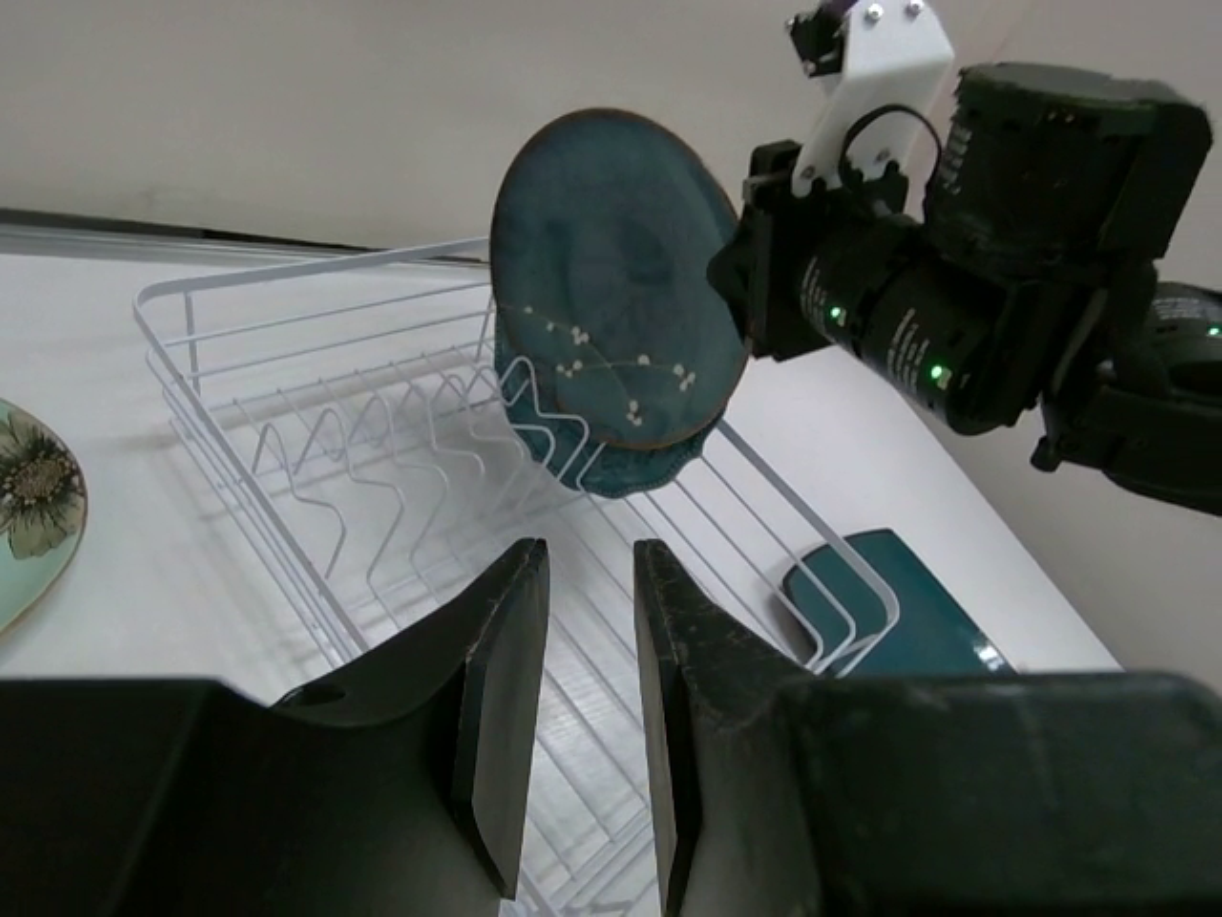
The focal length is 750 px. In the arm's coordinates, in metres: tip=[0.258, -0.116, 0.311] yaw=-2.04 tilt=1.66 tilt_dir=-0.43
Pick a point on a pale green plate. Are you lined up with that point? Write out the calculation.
Pale green plate: at (44, 514)
Spot straight below the gripper: below the picture
Error right in the picture: about -0.208 m
Error up in the picture: about 0.171 m
Picture right, in the arm's axes = (cos(yaw), sin(yaw)) = (cos(-2.04), sin(-2.04)) = (-0.452, -0.892)
Picture up, in the arm's axes = (-sin(yaw), cos(yaw)) = (0.892, -0.452)
Move = error right * picture right + error up * picture up = -0.208 * (-0.452, -0.892) + 0.171 * (0.892, -0.452) = (0.247, 0.108) m
New position = tip + move = (0.258, -0.116) + (0.247, 0.108) = (0.505, -0.008) m
Distance to move = sqrt(0.247^2 + 0.108^2) = 0.270 m
Lined up (within 0.02 m)? 0.270 >= 0.02, so no
